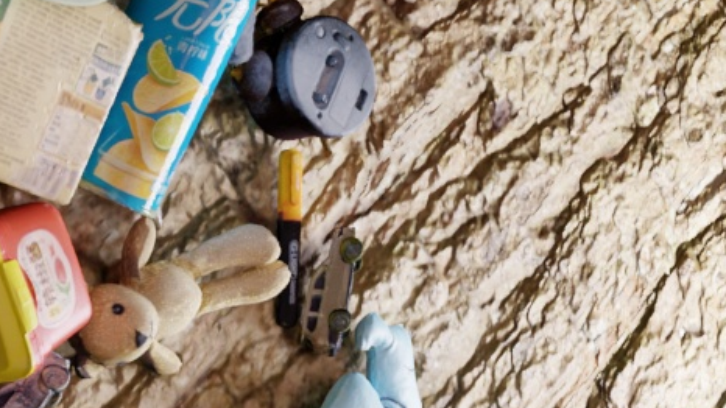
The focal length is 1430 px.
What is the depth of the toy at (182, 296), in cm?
88.4
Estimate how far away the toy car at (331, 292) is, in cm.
98.6
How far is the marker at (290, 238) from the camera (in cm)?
98.1
